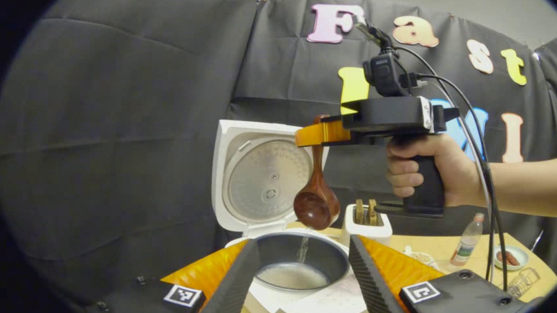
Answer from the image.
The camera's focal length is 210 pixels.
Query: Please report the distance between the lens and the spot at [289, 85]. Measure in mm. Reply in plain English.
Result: The estimated depth of the spot at [289, 85] from the camera is 982 millimeters.
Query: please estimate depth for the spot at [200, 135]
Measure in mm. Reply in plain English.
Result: The z-distance from the camera to the spot at [200, 135] is 895 millimeters.
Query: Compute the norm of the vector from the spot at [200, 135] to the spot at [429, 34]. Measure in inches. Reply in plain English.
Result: Measured point to point, the spot at [200, 135] and the spot at [429, 34] are 53.5 inches apart.
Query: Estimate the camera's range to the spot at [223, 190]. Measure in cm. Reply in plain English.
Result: Measured from the camera, the spot at [223, 190] is 37.3 centimeters away.
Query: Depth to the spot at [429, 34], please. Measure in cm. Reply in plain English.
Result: The distance between the lens and the spot at [429, 34] is 71.6 centimeters.
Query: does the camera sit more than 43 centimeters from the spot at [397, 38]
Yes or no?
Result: Yes.
